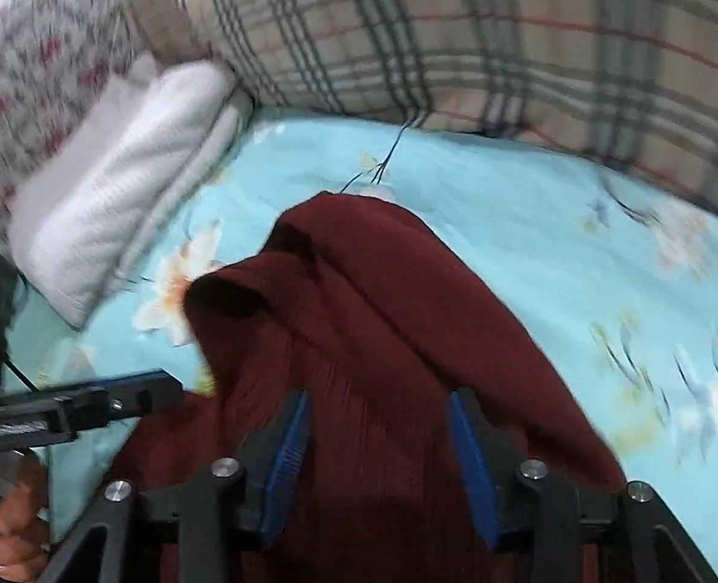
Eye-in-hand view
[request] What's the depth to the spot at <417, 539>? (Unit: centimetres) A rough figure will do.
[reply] It's 11 cm away.
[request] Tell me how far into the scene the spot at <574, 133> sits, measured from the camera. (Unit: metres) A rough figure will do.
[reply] Maybe 0.19 m.
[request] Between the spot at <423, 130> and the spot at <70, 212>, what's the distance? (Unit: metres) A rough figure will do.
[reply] Best guess: 0.35 m.
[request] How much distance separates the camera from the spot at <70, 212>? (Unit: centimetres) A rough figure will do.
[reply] 30 cm, roughly.
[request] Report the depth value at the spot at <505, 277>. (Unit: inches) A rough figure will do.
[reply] I'd say 7 in.
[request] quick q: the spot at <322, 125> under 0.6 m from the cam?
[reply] Yes
